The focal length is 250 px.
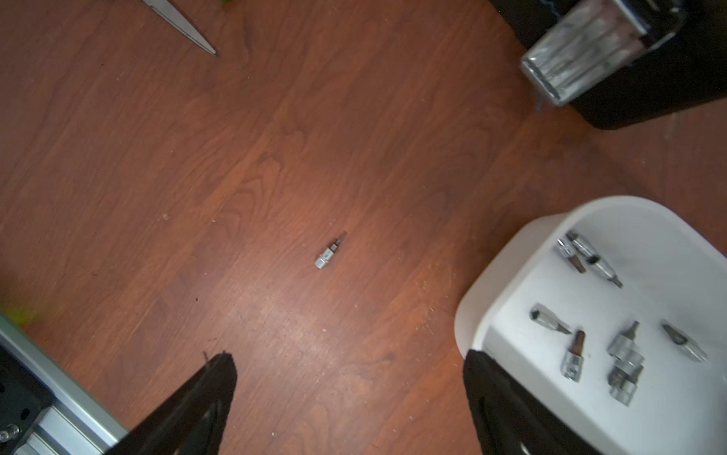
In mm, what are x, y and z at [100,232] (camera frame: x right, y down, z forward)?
(-227, 8, 231)

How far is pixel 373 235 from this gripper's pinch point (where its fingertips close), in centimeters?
14.1

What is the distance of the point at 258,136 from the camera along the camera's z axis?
0.748 ft

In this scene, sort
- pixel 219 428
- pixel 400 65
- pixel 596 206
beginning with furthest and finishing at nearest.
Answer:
pixel 400 65 → pixel 596 206 → pixel 219 428

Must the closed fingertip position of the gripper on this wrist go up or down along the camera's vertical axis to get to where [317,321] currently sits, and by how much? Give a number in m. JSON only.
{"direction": "down", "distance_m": 0.031}

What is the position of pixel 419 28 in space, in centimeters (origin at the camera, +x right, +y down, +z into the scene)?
(6.1, -16.1, 22.5)

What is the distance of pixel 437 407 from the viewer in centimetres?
23.0

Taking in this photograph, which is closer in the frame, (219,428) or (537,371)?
(219,428)

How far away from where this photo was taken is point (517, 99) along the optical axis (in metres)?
0.225

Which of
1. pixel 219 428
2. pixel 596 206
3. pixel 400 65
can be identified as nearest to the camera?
pixel 219 428

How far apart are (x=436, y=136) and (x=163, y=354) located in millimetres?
309

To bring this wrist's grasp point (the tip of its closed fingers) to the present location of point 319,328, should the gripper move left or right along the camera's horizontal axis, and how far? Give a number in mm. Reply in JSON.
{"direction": "left", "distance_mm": 29}

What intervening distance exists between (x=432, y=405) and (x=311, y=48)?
31.7cm

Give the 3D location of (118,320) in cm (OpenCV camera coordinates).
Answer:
(-21.3, 8.3, 23.3)

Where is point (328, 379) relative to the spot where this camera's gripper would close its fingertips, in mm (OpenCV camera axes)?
(-21, 81, 136)

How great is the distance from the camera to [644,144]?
0.227 metres

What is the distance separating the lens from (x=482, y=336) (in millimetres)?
160

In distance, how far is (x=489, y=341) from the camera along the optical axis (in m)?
0.227

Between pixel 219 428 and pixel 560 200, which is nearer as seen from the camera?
pixel 219 428

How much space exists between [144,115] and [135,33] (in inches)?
2.64

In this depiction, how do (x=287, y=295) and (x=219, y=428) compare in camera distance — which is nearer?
(x=219, y=428)

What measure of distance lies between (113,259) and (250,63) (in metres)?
0.207

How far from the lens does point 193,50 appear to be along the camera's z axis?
22.6 cm

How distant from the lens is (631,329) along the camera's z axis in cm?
22.5

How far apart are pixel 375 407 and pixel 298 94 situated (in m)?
0.272

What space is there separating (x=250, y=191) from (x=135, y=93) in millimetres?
131

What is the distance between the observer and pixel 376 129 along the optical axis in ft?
0.746
